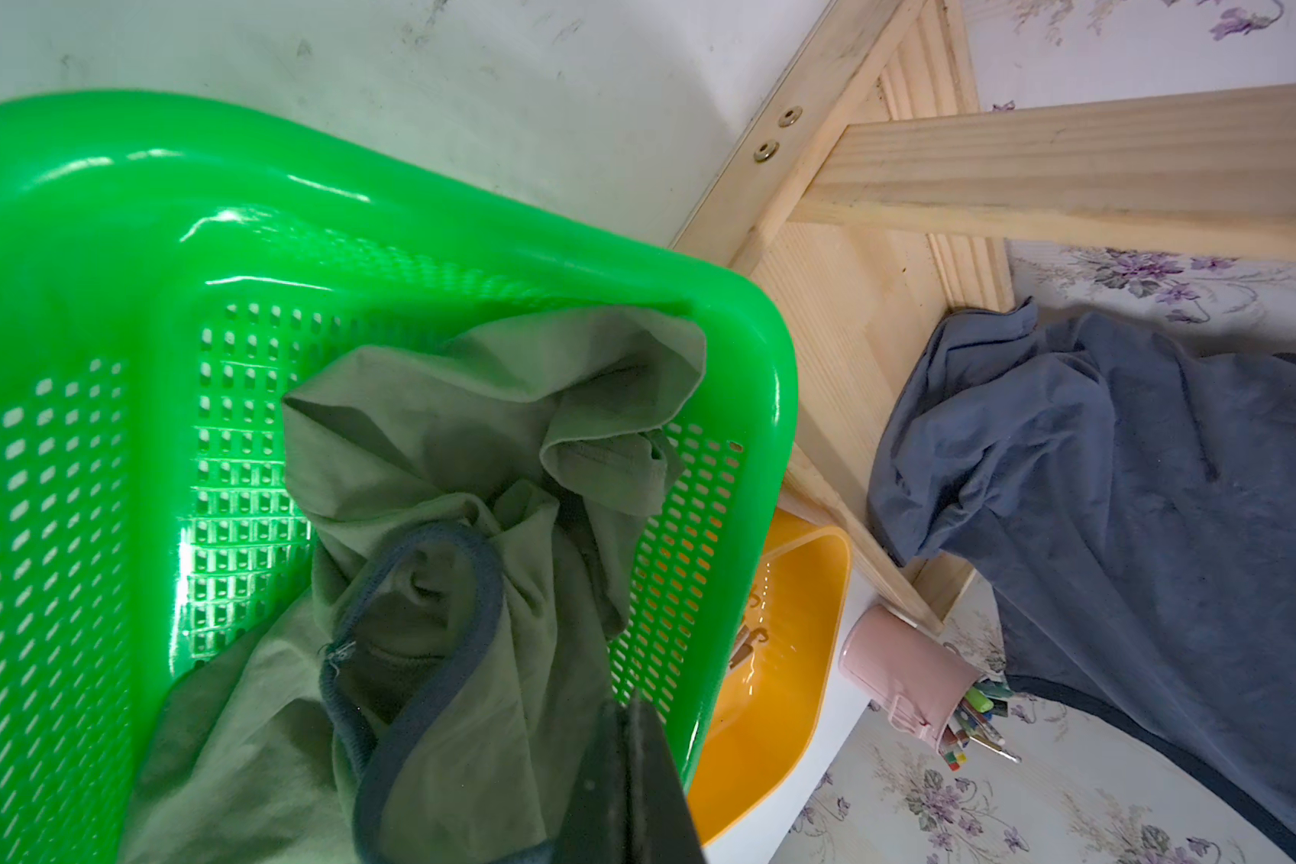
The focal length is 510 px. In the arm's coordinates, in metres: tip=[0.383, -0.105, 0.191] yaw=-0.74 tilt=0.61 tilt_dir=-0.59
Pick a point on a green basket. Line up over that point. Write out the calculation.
Green basket: pixel (151, 535)
Spot straight below the gripper: (415, 441)
Gap right in the image ~ -0.091 m
Gap up in the image ~ -0.018 m
Image right, in the arm's axes = (cos(yaw), sin(yaw)) = (cos(-0.74), sin(-0.74)) = (0.738, -0.674)
Image up, in the arm's axes = (-sin(yaw), cos(yaw)) = (0.674, 0.738)
Move = gap right * image right + gap up * image up = -0.091 * (0.738, -0.674) + (-0.018) * (0.674, 0.738) = (-0.079, 0.048) m
Target = tip + move = (0.383, -0.105) + (-0.079, 0.048) = (0.304, -0.057) m
Length of the move = sqrt((-0.079)**2 + 0.048**2) = 0.092 m
Lined up to begin with (within 0.02 m)? 0.092 >= 0.02, so no
